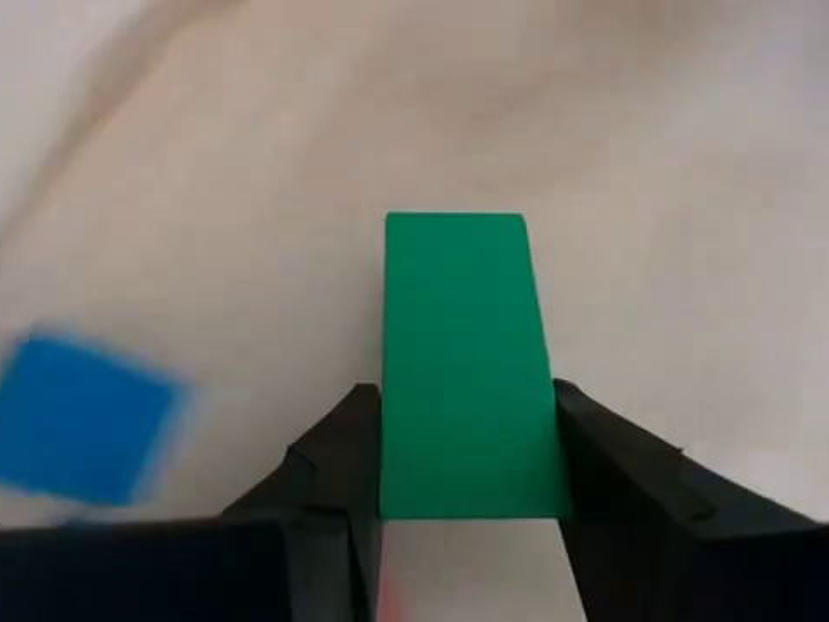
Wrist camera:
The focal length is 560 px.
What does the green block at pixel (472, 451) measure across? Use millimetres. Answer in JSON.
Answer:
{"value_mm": 28}
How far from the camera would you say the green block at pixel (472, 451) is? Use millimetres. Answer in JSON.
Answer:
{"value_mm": 88}
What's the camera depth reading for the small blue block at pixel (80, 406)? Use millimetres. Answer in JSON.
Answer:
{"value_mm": 125}
